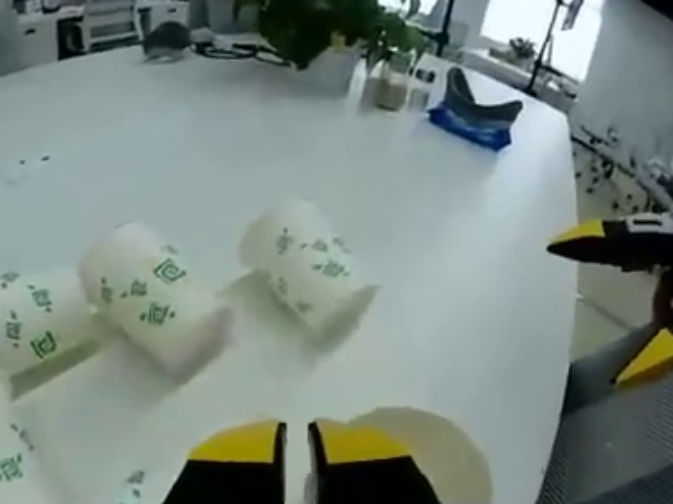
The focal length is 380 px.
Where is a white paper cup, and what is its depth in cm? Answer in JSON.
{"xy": [290, 243], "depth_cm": 24.8}
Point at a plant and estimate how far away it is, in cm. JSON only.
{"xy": [314, 0], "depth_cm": 56.2}
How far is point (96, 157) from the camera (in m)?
0.416
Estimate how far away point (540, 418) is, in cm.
22.2
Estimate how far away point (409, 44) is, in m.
0.644
